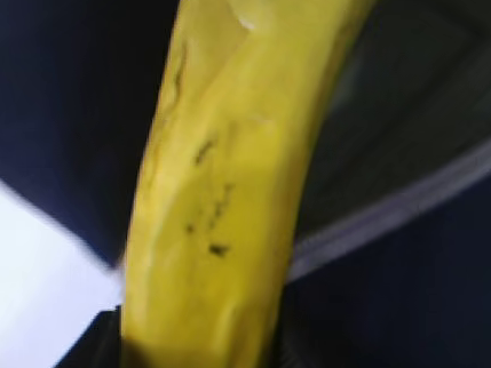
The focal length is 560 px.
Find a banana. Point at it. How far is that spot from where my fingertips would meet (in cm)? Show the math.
Where the fingertips would meet: pixel (196, 344), depth: about 12.1 cm
Banana: pixel (261, 41), depth: about 9.2 cm
Ahead = object depth - fingertip depth = 9.2 - 12.1 = -2.9 cm
Right of the fingertips: about 1.1 cm
Down from the fingertips: about -5.6 cm
Total distance = sqrt(ahead^2 + right^2 + down^2) = sqrt((-2.9)^2 + 1.1^2 + (-5.6)^2) = 6.4 cm
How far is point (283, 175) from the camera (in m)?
0.095
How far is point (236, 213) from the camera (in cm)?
9.6
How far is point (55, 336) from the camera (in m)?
0.364
